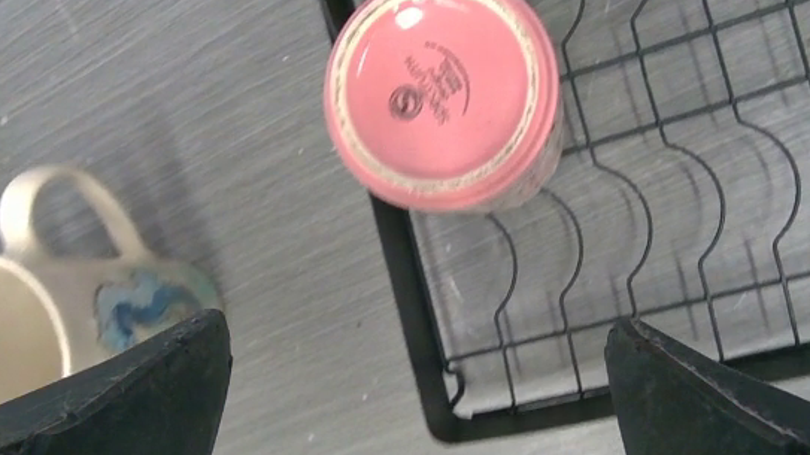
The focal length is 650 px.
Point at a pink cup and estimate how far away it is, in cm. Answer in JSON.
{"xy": [443, 75], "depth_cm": 22.9}
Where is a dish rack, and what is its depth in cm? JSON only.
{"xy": [803, 202], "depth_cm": 32.8}
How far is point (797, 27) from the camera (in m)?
0.324
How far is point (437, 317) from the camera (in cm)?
37.4
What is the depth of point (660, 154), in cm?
34.3
